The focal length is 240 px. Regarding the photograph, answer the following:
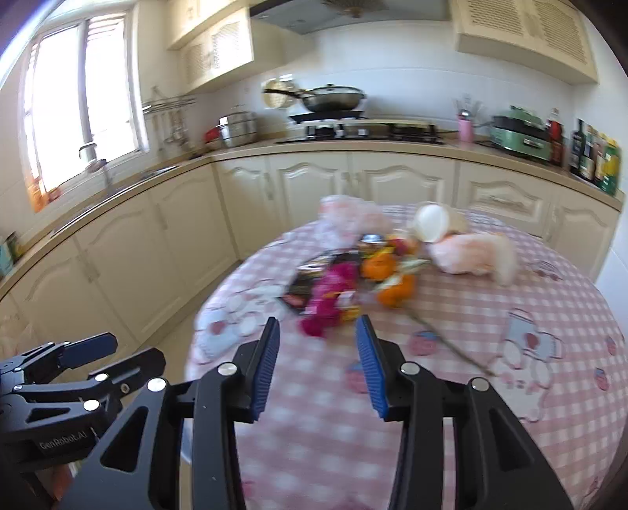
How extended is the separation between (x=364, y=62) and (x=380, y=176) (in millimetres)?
852

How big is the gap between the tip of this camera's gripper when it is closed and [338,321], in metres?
0.10

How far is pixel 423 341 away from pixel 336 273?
110mm

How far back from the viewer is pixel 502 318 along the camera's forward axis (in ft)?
0.64

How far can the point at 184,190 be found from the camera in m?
1.09

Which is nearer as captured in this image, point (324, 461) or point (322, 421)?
point (324, 461)

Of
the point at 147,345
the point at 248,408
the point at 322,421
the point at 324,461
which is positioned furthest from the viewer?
the point at 147,345

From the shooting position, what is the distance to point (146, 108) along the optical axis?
1.12 m

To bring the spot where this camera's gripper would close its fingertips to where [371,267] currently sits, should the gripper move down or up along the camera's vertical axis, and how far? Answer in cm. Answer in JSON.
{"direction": "up", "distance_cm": 3.1}

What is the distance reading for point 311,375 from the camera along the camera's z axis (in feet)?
0.60

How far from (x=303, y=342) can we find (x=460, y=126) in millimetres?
1241

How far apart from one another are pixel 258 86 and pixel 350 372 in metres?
1.89

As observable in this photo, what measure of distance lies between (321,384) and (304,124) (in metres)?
1.17

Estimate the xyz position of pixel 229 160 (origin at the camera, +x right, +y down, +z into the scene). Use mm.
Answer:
(-463, -544, 1157)

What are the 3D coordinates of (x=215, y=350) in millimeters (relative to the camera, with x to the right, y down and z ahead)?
(-99, 86, 212)

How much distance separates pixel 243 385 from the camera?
0.237 feet

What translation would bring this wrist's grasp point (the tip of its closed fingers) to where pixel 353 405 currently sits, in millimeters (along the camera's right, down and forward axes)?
(27, 71, 28)

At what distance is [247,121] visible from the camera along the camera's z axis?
1.39 m

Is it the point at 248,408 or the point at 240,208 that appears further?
the point at 240,208

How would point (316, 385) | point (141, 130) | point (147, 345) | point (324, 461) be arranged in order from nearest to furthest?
point (324, 461) → point (316, 385) → point (147, 345) → point (141, 130)

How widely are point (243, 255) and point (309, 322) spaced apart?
140.5 centimetres

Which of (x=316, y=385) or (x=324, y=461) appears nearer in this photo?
(x=324, y=461)

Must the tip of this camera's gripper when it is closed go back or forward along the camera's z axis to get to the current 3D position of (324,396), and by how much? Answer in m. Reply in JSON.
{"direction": "forward", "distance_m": 0.038}

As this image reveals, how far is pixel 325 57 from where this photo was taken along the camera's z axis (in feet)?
3.59

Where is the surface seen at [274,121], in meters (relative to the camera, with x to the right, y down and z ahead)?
(-0.303, -1.011, 1.508)

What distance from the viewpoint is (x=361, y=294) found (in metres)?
0.26

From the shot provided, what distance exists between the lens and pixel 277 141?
45.37 inches
